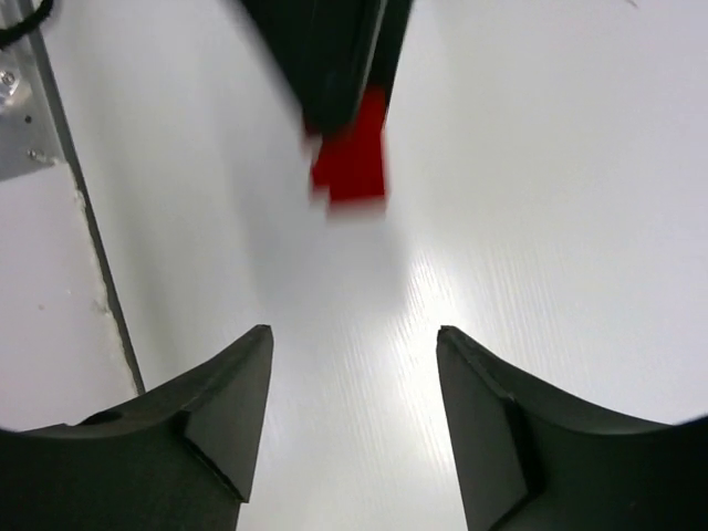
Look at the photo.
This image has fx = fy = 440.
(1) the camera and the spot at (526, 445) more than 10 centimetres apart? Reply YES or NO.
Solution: NO
